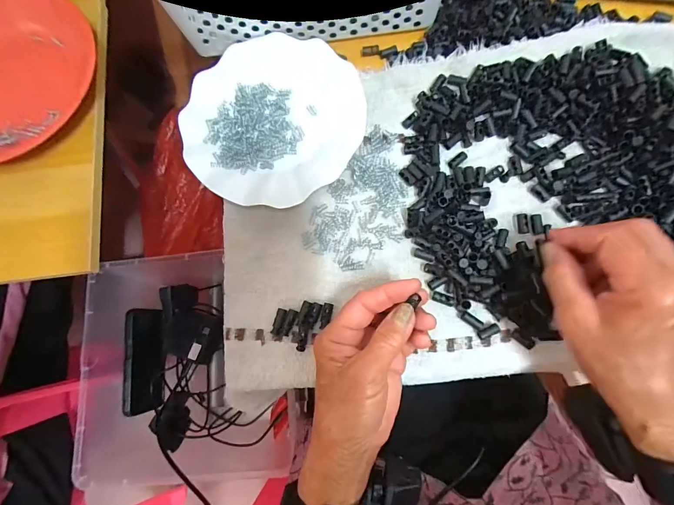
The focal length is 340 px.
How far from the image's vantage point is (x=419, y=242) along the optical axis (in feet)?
1.041

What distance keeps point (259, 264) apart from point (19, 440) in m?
0.390

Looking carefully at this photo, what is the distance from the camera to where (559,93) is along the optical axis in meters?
0.318

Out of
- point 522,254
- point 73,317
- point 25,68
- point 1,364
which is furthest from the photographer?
point 73,317

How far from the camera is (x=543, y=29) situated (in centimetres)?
34.2

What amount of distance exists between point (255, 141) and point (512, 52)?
27.2 cm

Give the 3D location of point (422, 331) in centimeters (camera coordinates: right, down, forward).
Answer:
(6.5, 6.0, 26.0)

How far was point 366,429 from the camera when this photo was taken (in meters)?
0.236

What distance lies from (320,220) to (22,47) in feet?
1.228

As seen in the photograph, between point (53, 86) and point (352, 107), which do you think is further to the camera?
point (53, 86)

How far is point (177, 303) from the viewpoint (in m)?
0.604

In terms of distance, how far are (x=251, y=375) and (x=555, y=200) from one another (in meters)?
0.325

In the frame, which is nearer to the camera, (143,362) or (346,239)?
(346,239)

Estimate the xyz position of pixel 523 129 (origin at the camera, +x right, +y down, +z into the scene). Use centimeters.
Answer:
(17.8, -11.7, 32.7)

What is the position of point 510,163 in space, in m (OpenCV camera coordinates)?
(0.167, -0.086, 0.330)

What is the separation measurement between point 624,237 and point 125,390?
640 mm

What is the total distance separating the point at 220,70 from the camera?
366 mm

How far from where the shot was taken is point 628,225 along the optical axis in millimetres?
230

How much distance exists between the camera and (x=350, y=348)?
255 mm

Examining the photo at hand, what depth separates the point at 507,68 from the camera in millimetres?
331

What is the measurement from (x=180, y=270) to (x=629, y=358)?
2.121 feet

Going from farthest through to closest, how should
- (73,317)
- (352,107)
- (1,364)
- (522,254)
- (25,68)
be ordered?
(73,317) > (1,364) > (25,68) > (352,107) > (522,254)
